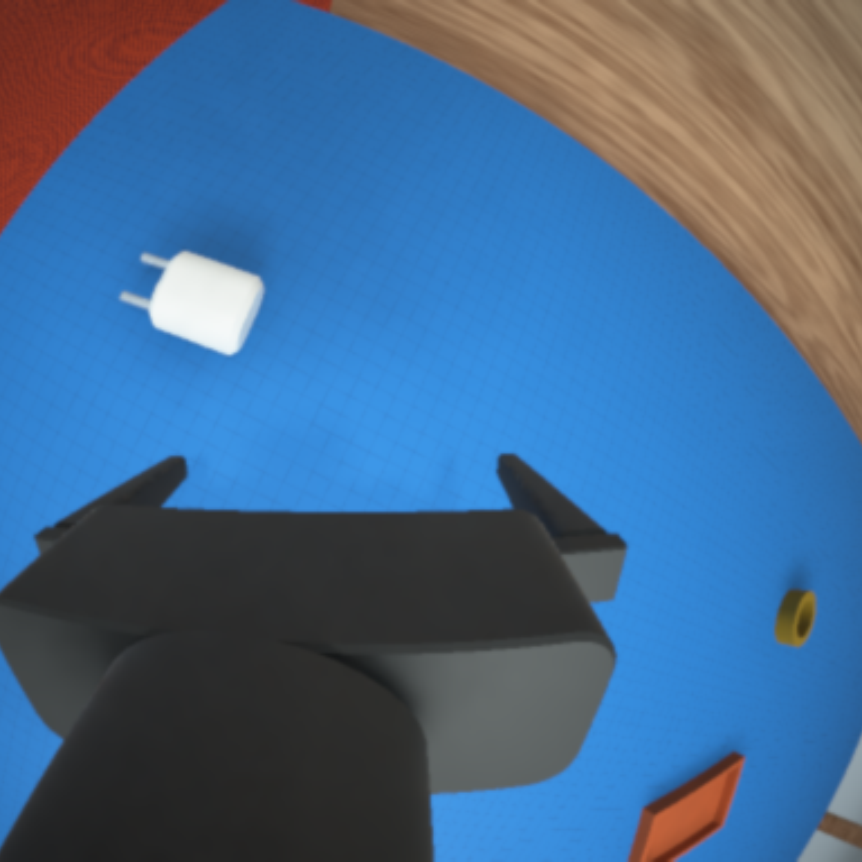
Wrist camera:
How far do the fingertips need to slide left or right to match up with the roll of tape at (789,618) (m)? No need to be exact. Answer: Just about 0.33 meters to the right.
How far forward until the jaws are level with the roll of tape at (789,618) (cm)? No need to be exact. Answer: 7 centimeters more.
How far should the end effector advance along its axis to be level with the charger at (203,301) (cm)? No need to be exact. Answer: Around 4 centimeters to go.
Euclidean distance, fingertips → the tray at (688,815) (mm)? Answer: Distance is 396 millimeters.
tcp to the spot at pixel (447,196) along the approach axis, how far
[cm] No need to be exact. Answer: 12 centimeters or so.
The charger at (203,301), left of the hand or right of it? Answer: Easy: left.
